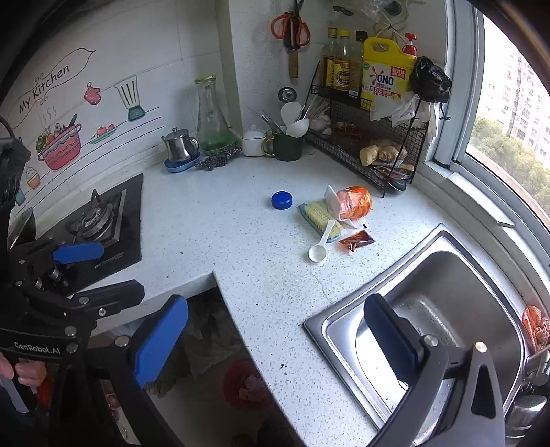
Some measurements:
Query: How far does the camera sit from point (232, 255)? Answer in inches. Reply in plain English.
Result: From the viewpoint of this photo, point (232, 255) is 14.2 inches away.
Query: How far does the camera sit from point (194, 83)? Answer in inches. Reply in plain English.
Result: From the viewpoint of this photo, point (194, 83) is 21.0 inches away.
Query: How far does the camera sit from point (214, 373)? Answer in inches. Reply in plain English.
Result: From the viewpoint of this photo, point (214, 373) is 33.5 inches away.
Query: How far does the camera sit from point (266, 273)? Answer in inches. Reply in plain English.
Result: From the viewpoint of this photo, point (266, 273) is 13.1 inches away.
Query: How far does the camera sit from point (201, 268)? Answer in inches. Reply in plain English.
Result: From the viewpoint of this photo, point (201, 268) is 13.6 inches away.
Query: How far does the camera sit from point (194, 287)? Answer in inches. Reply in plain English.
Result: From the viewpoint of this photo, point (194, 287) is 13.6 inches away.
Query: I'd like the distance from the camera to point (127, 193). Answer in inches. Reply in plain English.
Result: Looking through the camera, point (127, 193) is about 20.5 inches away.
Query: how far is point (266, 273) from point (194, 83) in real life
Answer in inches. Reply in plain English.
Result: Measured in 3D, the distance from point (194, 83) to point (266, 273) is 26.4 inches.
